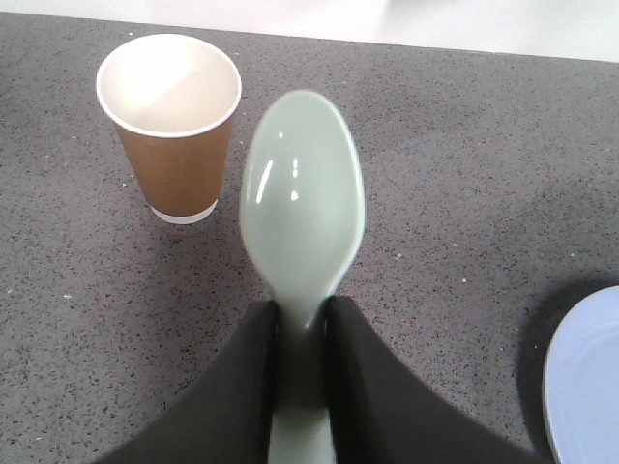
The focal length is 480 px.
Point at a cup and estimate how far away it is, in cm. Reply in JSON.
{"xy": [172, 135], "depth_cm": 28.2}
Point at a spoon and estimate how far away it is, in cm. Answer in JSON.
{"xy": [301, 192], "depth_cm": 12.4}
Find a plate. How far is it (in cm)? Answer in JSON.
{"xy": [589, 377], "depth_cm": 36.5}
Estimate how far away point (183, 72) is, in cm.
33.7
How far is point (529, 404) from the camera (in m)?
0.358
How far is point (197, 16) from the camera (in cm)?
51.8
